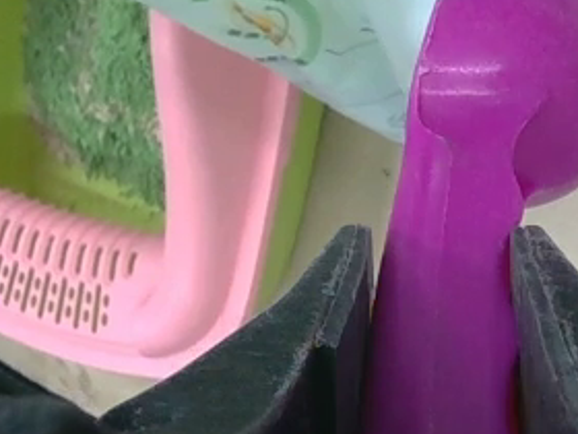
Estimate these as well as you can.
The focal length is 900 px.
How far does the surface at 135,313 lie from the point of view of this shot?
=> 0.487 meters
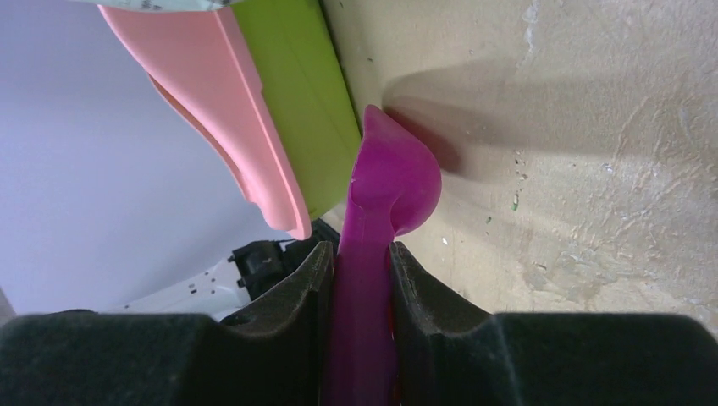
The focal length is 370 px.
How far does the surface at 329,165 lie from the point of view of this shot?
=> 0.300 meters
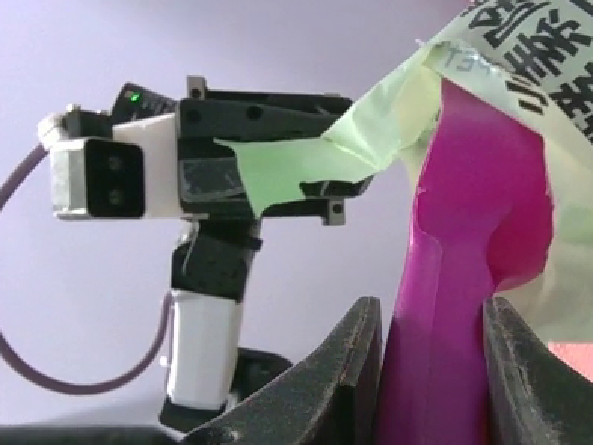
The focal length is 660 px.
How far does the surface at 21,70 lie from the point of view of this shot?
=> 1.012 meters
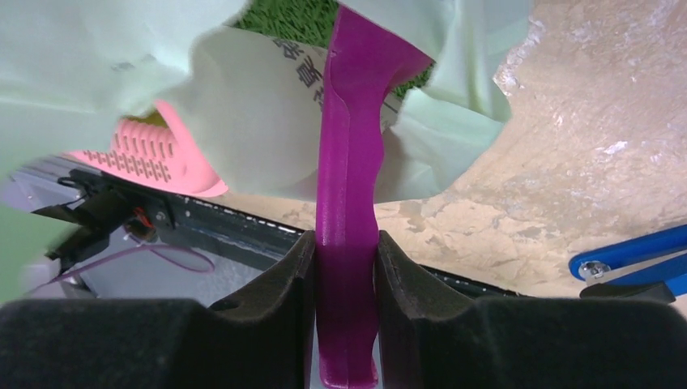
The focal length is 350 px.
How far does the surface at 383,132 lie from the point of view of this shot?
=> 0.125 meters
